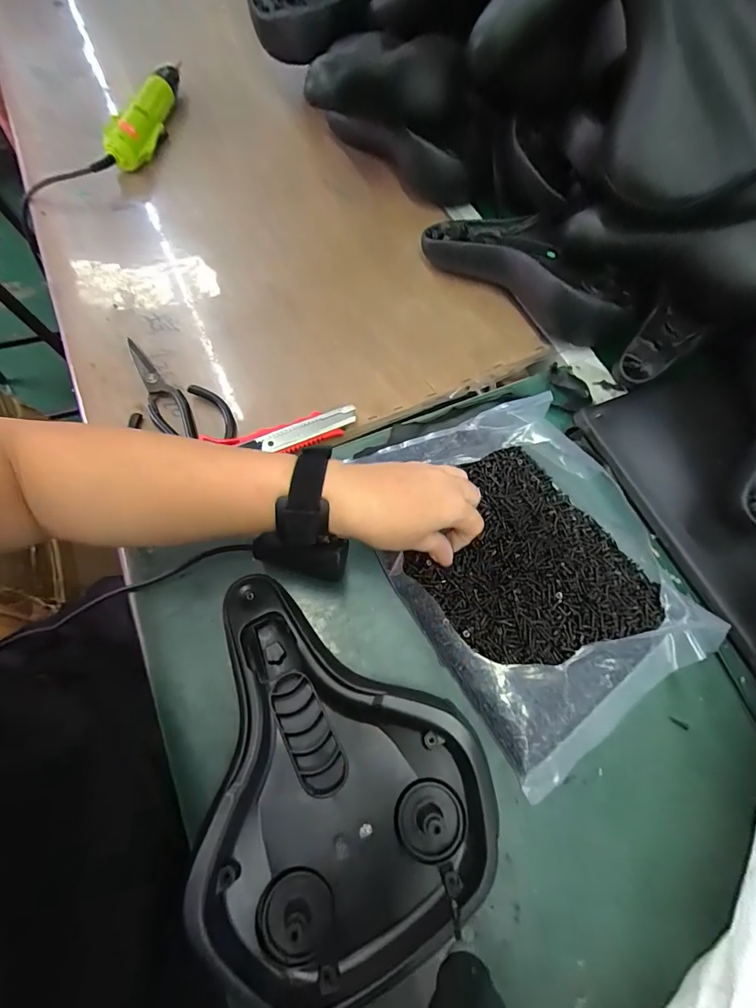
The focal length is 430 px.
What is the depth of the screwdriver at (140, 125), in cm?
60.1
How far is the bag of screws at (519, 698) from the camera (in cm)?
37.3
